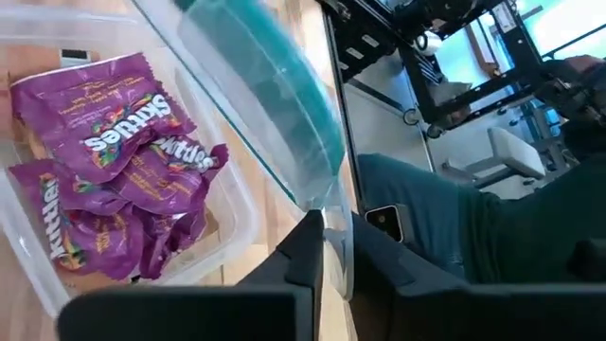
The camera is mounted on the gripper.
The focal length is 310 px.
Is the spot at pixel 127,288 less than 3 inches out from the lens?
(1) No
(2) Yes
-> 2
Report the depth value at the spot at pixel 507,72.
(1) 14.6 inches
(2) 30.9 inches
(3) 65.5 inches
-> 3
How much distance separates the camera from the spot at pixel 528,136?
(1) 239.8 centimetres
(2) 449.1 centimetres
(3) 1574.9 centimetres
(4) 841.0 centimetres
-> 1
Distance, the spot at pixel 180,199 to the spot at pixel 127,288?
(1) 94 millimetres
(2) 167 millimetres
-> 2
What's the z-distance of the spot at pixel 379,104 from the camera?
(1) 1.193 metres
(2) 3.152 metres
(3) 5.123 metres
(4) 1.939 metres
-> 4
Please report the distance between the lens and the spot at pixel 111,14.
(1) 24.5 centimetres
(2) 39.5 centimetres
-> 1
